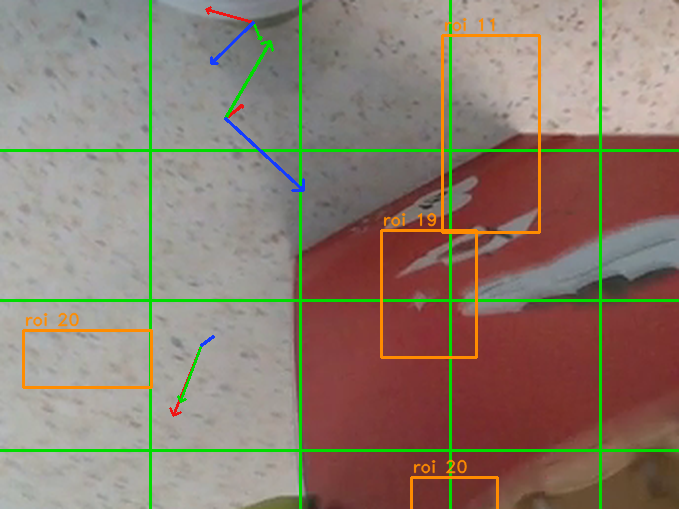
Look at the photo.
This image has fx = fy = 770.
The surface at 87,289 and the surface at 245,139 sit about 9.3cm from each other.
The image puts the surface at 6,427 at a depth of 33.2cm.
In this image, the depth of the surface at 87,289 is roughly 32.6cm.
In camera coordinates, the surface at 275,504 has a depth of 8.5cm.
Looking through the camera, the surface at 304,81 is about 31.9cm away.
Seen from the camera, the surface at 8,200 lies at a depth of 31.9cm.
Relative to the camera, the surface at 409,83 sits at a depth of 32.1cm.
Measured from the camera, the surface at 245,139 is 32.1cm away.
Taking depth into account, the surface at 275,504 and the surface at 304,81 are 25.4cm apart.
